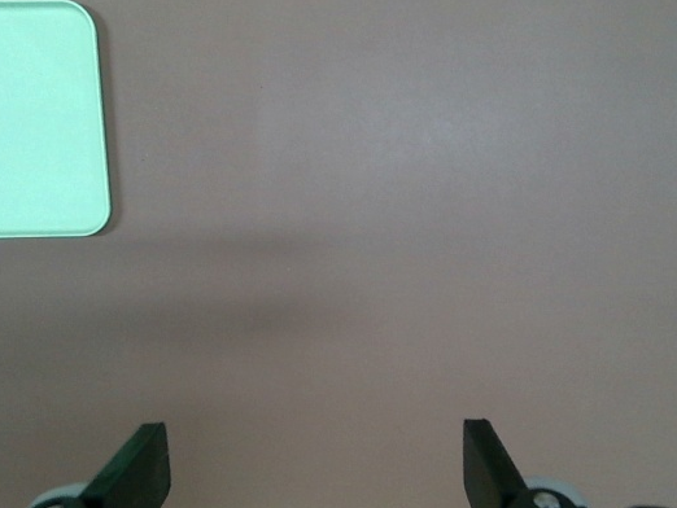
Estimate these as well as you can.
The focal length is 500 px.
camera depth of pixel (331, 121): 0.583 m
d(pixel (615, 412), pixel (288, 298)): 0.446 m
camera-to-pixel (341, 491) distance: 0.662 m
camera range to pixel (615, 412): 0.639 m
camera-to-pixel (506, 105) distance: 0.577 m
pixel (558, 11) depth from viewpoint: 0.559 m
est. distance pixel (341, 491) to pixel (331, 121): 0.474 m
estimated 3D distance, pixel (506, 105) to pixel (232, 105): 0.319 m
